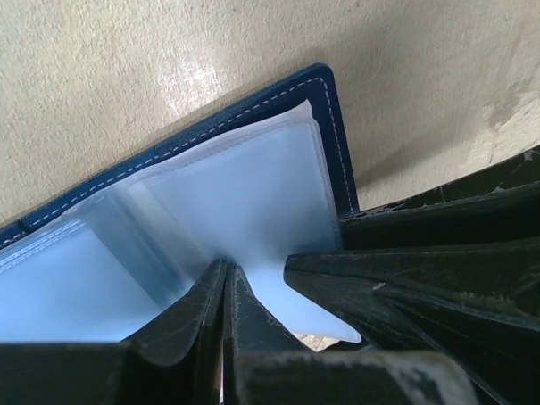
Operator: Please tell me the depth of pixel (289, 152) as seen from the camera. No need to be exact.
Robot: 12 centimeters
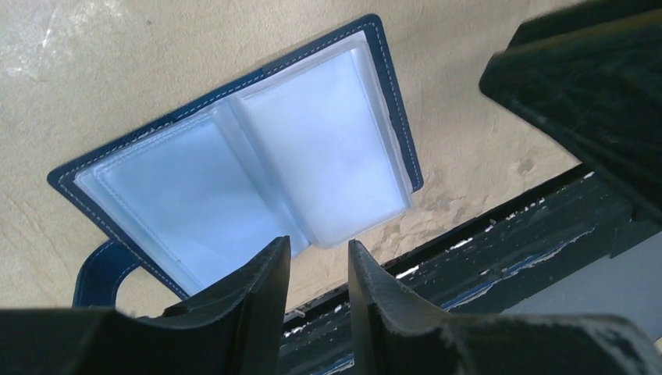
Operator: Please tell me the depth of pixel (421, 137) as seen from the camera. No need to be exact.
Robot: 19 centimeters
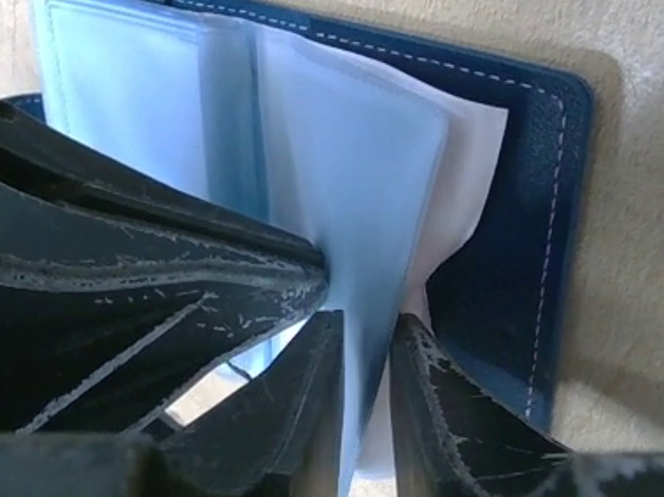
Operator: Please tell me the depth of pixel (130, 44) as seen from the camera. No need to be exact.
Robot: 17 centimeters
